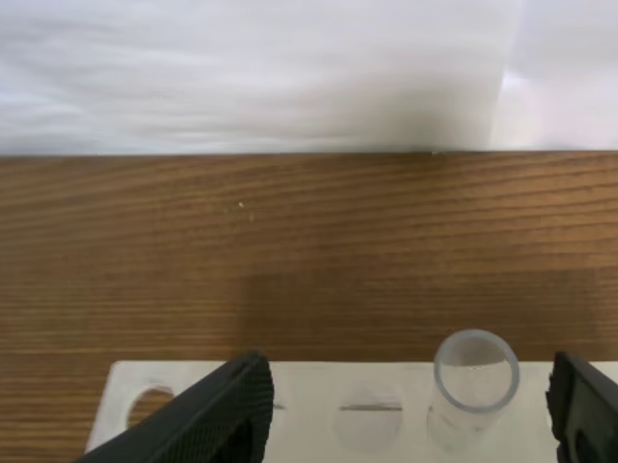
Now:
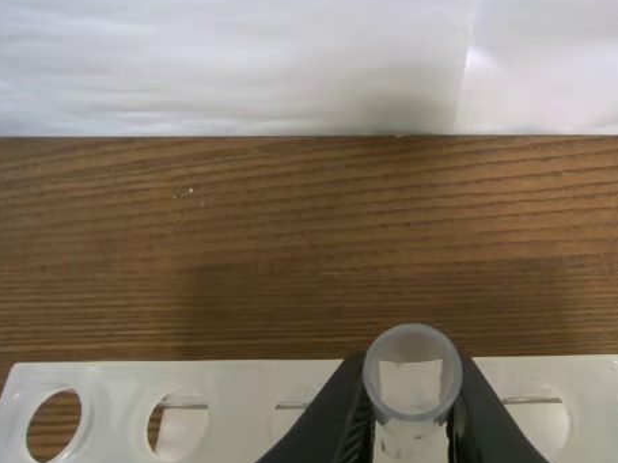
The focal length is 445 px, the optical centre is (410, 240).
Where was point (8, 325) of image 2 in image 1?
[80, 328]
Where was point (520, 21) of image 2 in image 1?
[555, 45]
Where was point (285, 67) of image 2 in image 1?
[332, 90]
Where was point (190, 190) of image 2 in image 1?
[241, 205]
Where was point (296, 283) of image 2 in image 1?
[340, 292]
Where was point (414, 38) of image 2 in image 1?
[454, 63]
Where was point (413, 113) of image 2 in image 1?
[449, 131]
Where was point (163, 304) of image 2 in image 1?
[218, 311]
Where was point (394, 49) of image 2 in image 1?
[434, 73]
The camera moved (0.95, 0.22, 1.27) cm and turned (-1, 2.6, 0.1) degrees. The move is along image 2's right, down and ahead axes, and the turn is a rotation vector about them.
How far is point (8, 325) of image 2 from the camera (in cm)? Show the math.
In image 1: (80, 328)
Lens distortion: small
With the camera's turn undone = (80, 328) rotated by (1, -2.6, -0.1) degrees = (49, 324)
Parallax in x = 49 - 8 = 41 px
Pixels from centre = 49 - 410 = -361 px
Depth = (focal length * move right - pixels from centre * move ahead) / parallax = (445 * 0.95 - (-361) * 1.27) / 41 = (422.75 - (-458.47)) / 41 = 881.22 / 41 = 21.5 cm
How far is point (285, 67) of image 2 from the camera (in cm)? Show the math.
In image 1: (332, 90)
Lens distortion: small
With the camera's turn undone = (332, 90) rotated by (1, -2.6, -0.1) degrees = (310, 80)
Parallax in x = 310 - 285 = 25 px
Pixels from centre = 310 - 410 = -100 px
Depth = (focal length * move right - pixels from centre * move ahead) / parallax = (445 * 0.95 - (-100) * 1.27) / 25 = (422.75 - (-127)) / 25 = 549.75 / 25 = 22.0 cm
